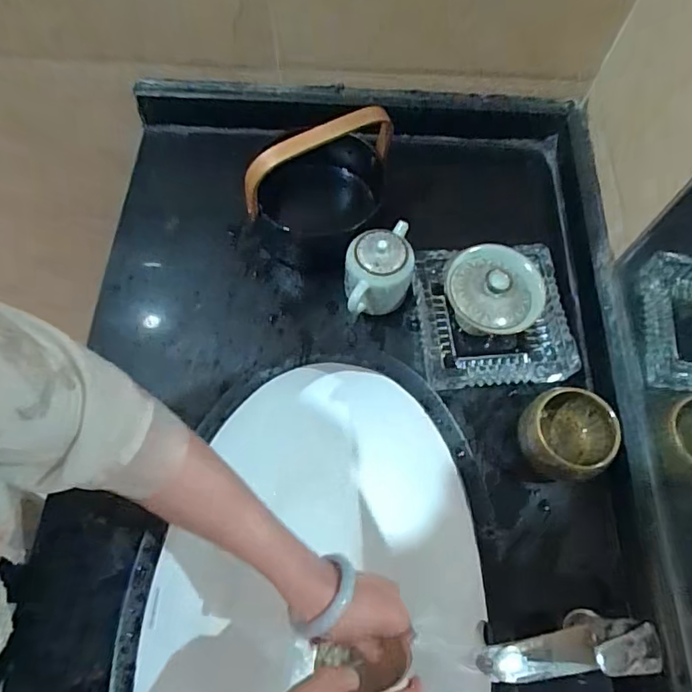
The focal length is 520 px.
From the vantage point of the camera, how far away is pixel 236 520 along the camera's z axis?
390 millimetres

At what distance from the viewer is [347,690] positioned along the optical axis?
0.39 metres

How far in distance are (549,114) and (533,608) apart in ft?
1.85

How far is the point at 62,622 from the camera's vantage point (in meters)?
0.45

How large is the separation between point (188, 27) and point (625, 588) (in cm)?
70.5

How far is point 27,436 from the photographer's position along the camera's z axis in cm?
30.1

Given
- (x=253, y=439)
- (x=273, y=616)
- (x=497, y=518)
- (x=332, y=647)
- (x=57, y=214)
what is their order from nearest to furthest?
1. (x=332, y=647)
2. (x=497, y=518)
3. (x=273, y=616)
4. (x=253, y=439)
5. (x=57, y=214)

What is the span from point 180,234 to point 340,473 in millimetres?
350

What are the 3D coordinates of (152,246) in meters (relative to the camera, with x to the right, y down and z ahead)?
(-0.234, -0.121, 0.634)

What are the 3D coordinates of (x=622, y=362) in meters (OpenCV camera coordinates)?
(0.270, 0.016, 0.513)

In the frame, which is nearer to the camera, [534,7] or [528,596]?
[528,596]

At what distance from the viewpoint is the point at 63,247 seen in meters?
0.88

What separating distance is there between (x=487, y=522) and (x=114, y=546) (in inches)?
13.51

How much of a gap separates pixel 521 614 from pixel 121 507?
0.38m

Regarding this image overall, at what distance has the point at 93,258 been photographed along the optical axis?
90.5 centimetres

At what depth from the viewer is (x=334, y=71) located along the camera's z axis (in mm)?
611

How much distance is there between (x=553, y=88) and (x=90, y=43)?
54.0 cm

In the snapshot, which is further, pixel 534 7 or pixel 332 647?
pixel 534 7

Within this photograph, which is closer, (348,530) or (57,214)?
(348,530)

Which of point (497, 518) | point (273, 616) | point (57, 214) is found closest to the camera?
point (497, 518)

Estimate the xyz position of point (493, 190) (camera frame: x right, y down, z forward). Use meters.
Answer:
(0.199, -0.209, 0.706)

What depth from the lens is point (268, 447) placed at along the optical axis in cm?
64.3

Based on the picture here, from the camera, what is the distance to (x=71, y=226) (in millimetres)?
855
